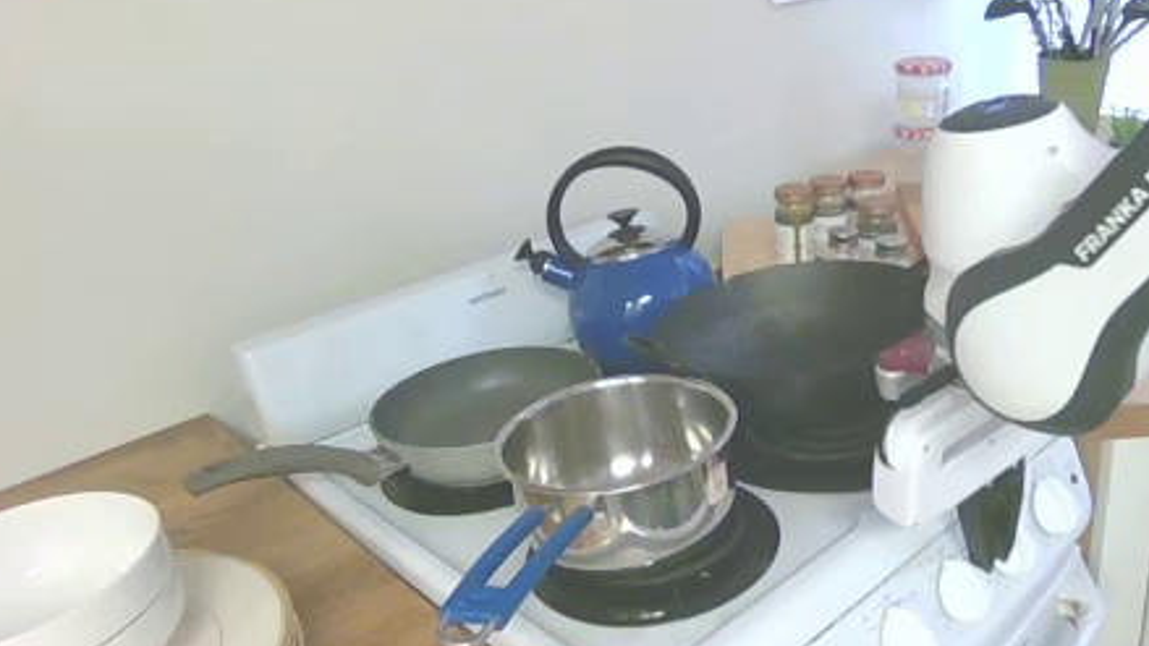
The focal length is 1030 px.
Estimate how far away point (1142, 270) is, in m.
0.44
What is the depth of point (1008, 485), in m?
0.72
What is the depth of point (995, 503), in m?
0.72
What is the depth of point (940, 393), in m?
0.65
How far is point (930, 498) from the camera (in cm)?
65.3
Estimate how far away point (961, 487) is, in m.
0.67
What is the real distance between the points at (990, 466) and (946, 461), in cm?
5.1
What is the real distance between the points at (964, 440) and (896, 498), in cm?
5.8
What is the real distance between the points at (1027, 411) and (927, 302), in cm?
15.9
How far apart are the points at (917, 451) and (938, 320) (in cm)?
8.3
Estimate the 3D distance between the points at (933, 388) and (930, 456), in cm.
4.2
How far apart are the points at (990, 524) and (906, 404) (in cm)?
15.6
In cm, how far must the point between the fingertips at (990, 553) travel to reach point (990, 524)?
4.8
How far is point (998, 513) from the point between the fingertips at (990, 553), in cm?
5.0
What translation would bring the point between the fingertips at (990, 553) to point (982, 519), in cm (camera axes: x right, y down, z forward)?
-1.6, -3.3, -3.7
